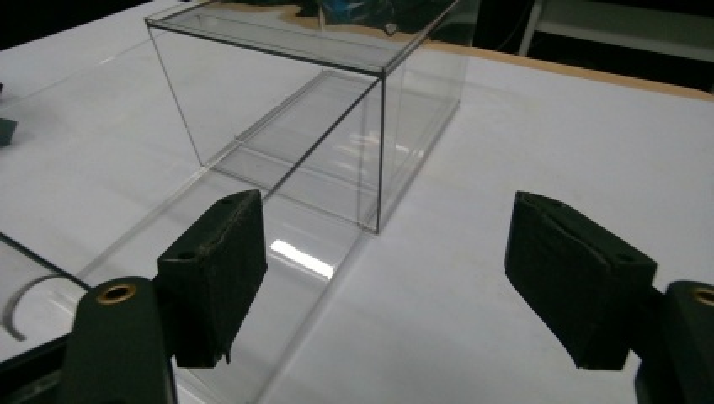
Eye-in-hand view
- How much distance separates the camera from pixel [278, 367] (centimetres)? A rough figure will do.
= 18
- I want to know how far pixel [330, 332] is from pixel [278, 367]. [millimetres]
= 31
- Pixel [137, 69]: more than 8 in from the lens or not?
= yes
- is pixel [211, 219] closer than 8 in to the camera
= yes
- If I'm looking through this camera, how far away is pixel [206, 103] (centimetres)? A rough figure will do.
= 26
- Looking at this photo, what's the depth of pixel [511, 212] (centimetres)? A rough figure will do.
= 26
